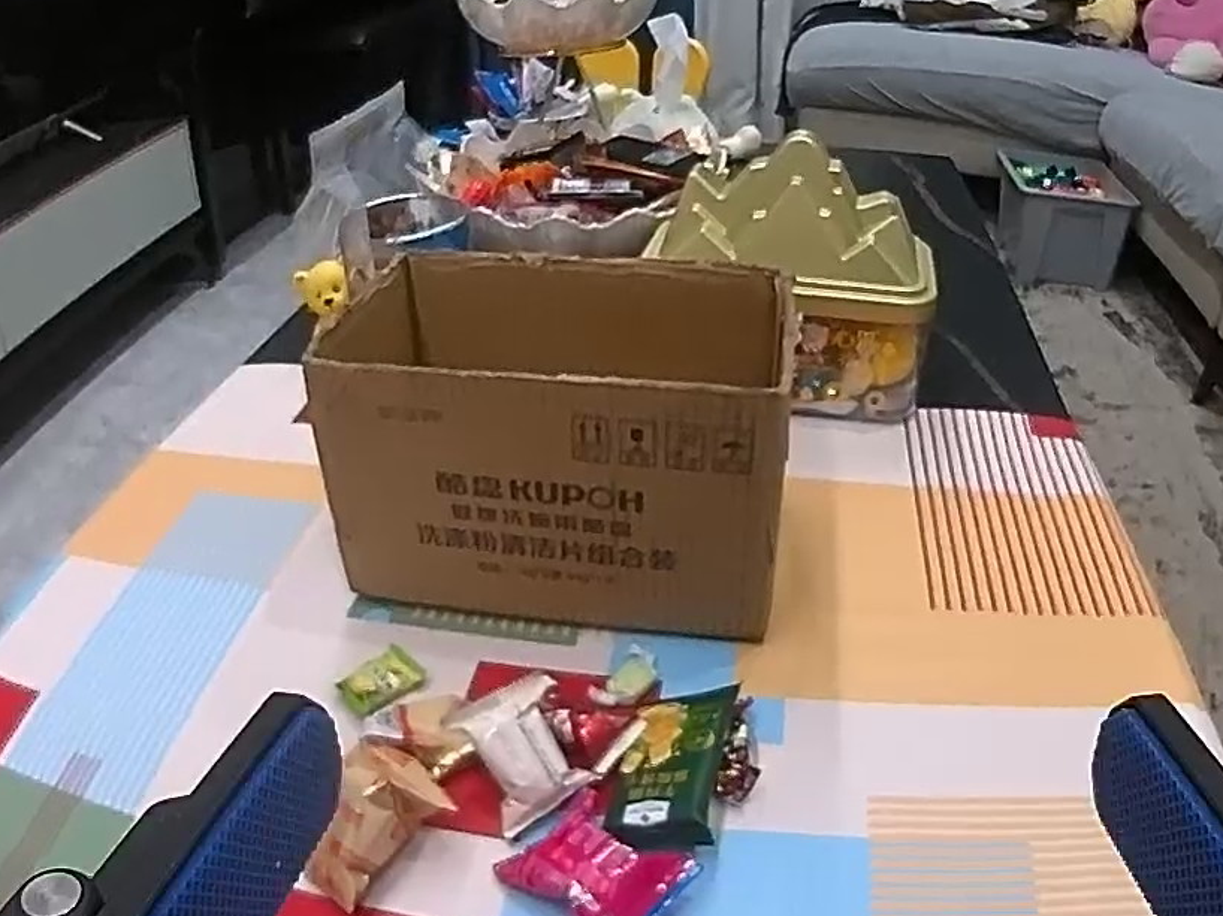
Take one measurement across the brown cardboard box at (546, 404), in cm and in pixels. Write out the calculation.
Physical span ≈ 20.5 cm
Opposite edges: (530, 618), (558, 257)
Apparent span = sqrt((558 - 530)^2 + (618 - 257)^2) = 362 px
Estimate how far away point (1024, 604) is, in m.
0.498
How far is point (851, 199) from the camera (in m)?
0.610
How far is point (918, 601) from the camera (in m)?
0.500
